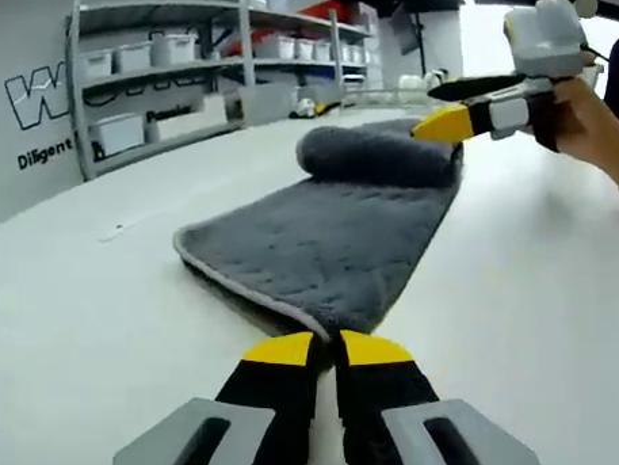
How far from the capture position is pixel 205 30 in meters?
2.318

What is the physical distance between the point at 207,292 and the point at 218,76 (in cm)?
309.2

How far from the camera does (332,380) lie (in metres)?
0.108

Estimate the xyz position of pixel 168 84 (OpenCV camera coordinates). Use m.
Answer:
(-1.373, -1.368, 2.247)

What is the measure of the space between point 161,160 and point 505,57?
5.904 m

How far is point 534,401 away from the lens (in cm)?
7.3

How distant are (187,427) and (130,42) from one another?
2.920 meters

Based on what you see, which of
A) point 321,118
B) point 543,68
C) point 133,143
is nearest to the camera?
point 543,68

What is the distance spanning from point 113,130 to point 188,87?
1.080 metres

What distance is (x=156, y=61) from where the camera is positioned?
170.7 centimetres

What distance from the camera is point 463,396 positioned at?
0.293 feet

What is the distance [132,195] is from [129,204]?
0.178 ft

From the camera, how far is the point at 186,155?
0.744 meters

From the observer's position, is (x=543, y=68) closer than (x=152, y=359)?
No

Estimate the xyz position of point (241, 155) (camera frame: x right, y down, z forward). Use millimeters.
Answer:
(-150, -167, 606)

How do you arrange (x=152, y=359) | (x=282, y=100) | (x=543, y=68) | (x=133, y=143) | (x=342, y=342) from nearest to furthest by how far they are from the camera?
(x=342, y=342)
(x=152, y=359)
(x=543, y=68)
(x=133, y=143)
(x=282, y=100)

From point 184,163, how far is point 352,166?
488 millimetres

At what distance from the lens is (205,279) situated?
190 mm

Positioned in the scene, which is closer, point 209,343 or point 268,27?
point 209,343

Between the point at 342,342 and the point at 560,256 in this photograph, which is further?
the point at 560,256

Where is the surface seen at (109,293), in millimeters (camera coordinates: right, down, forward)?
(-158, 52, 183)

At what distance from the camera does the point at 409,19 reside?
1581mm

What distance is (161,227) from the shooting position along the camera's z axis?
0.953 ft
